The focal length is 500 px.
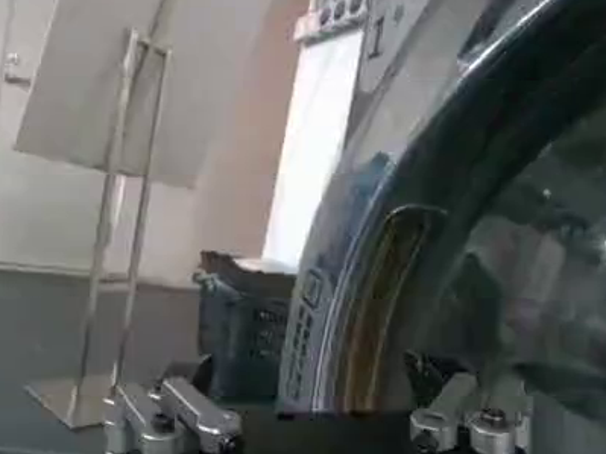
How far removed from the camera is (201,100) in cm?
169.4

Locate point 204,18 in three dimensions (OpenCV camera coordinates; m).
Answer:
(-0.307, -0.641, 1.570)

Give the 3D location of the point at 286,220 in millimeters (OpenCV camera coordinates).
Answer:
(-83, -27, 2437)

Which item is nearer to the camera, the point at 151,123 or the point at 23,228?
the point at 151,123

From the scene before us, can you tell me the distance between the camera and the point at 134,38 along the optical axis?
1.43 m

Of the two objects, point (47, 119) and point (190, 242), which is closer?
point (47, 119)

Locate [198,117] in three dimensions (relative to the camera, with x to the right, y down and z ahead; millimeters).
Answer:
(-359, -370, 1721)

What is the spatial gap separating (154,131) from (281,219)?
0.98m

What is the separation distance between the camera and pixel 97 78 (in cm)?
142.5

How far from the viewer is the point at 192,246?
12.270 ft

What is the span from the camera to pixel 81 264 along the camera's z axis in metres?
3.72

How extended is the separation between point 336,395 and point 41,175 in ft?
12.09

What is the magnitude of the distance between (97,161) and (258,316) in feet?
2.45

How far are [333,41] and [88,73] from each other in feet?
3.70

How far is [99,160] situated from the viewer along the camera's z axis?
155.1 centimetres

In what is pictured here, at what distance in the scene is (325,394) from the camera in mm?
326

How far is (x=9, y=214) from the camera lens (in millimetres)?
3414

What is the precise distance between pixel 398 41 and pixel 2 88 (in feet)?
11.89

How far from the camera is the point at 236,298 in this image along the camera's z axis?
1794 mm

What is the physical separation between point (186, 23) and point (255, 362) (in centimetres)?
115.4
